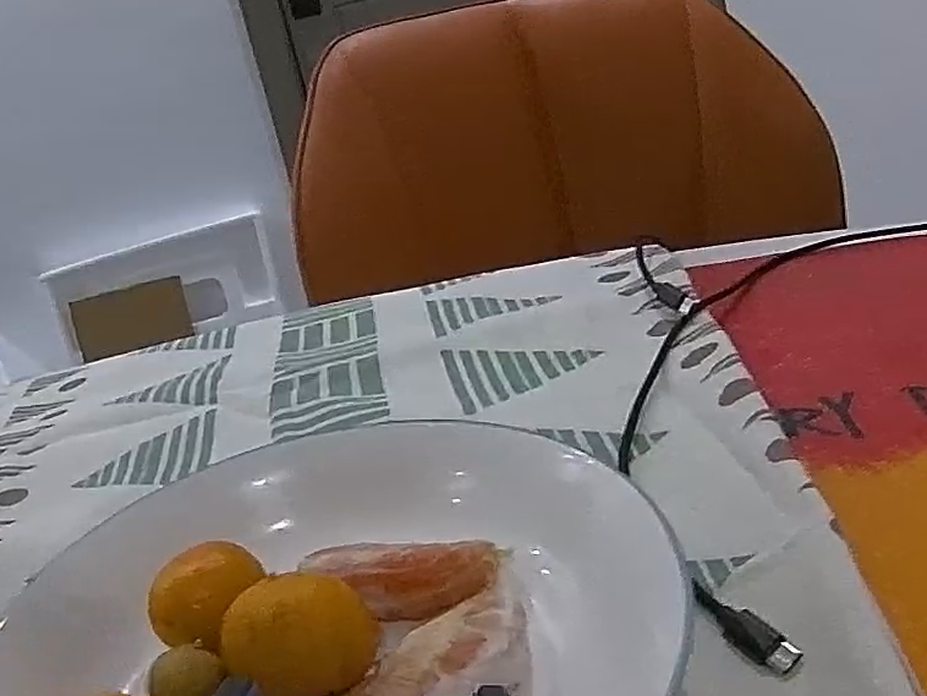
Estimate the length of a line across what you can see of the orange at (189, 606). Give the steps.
True size ~ 3.8 cm
Edge pixels: (166, 643), (231, 543)
Apparent size = sqrt((231 - 166)**2 + (643 - 543)**2) = 119 px
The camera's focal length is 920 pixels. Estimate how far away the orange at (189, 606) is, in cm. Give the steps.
Distance from the camera = focal length * true size / apparent size = 920 * 3.8 / 119 = 29.4 cm
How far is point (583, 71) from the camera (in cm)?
73.7
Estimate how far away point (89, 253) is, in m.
1.767
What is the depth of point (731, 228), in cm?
72.9
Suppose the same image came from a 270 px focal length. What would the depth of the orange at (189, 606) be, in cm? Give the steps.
Distance from the camera = focal length * true size / apparent size = 270 * 3.8 / 119 = 8.6 cm
